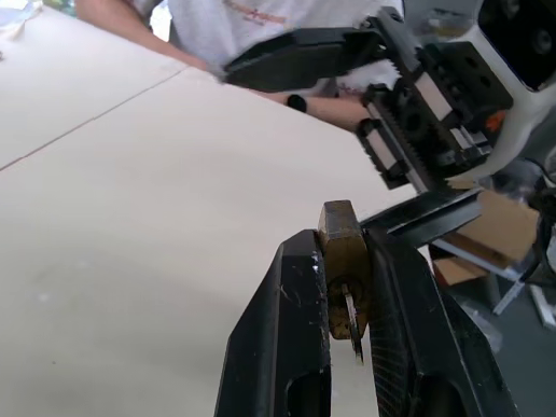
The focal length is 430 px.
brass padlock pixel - column 341, row 263
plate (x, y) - Not in the image
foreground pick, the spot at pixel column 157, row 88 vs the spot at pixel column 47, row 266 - The spot at pixel column 47, row 266
